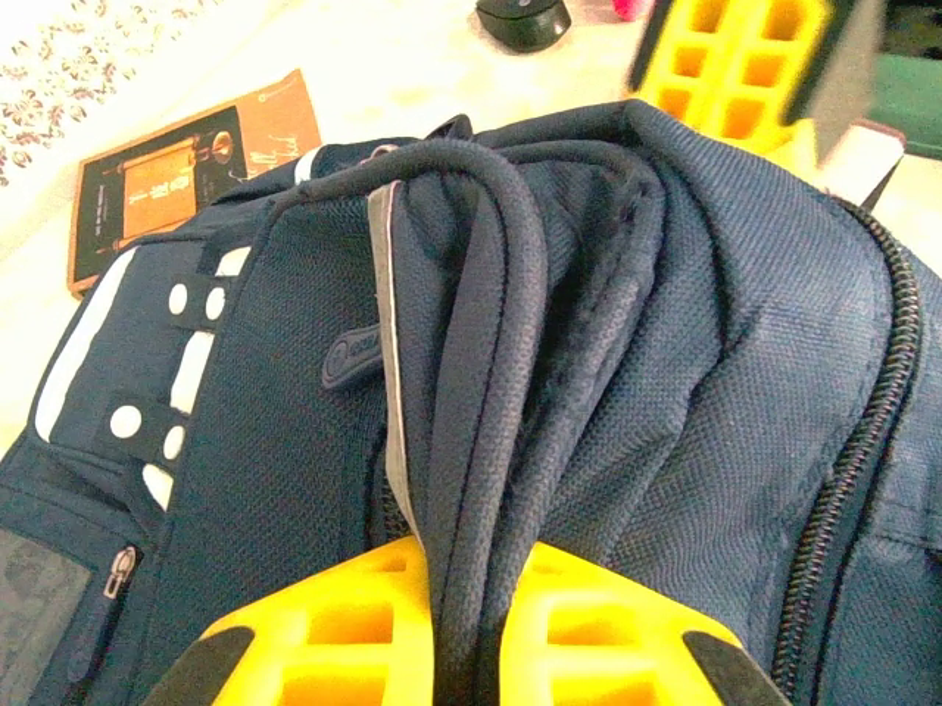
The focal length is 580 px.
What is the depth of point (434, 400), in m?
0.09
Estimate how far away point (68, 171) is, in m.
0.50
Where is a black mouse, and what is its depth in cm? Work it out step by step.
Pixel: (527, 25)
Endpoints: (484, 26), (568, 26)
Size in pixels = 568 - 484 = 84 px
Actual size ≈ 7.0 cm
Depth = focal length × actual size / size in pixels = 580 × 7.0 / 84 = 48.3 cm
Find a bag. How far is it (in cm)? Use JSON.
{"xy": [586, 331], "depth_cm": 8.1}
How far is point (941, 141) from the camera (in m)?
0.34
